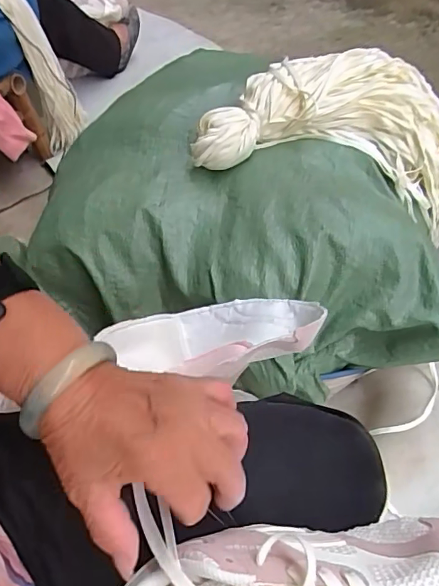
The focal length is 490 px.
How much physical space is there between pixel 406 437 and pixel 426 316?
0.195 m

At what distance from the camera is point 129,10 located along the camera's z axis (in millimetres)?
1618

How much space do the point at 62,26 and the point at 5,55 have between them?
0.405 m

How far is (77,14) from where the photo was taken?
1.459m

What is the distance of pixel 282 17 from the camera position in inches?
76.87

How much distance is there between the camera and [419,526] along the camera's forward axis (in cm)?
30.3

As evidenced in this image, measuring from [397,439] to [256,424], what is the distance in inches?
17.35

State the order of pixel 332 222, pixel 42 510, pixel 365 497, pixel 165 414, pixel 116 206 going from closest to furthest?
pixel 165 414 < pixel 42 510 < pixel 365 497 < pixel 332 222 < pixel 116 206

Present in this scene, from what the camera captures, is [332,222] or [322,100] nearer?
[332,222]

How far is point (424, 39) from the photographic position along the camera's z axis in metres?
1.895

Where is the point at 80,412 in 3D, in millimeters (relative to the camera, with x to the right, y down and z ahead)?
(-73, 62, 253)

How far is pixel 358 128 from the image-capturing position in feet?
2.544

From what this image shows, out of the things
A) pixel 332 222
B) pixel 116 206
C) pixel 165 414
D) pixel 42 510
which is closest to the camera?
pixel 165 414

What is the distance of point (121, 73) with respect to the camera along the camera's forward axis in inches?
69.49

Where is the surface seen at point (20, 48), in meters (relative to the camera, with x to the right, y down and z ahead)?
(-0.464, -0.568, 1.156)

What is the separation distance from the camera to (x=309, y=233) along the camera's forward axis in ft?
2.151

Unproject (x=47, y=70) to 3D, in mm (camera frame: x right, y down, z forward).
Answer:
(-424, -546, 1220)

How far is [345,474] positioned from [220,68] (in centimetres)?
81.9

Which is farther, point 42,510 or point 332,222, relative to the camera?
point 332,222

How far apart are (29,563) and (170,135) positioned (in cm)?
69.8

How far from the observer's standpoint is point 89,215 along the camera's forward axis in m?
0.769

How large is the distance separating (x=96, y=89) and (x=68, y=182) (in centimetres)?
106.6

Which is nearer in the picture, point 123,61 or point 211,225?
point 211,225
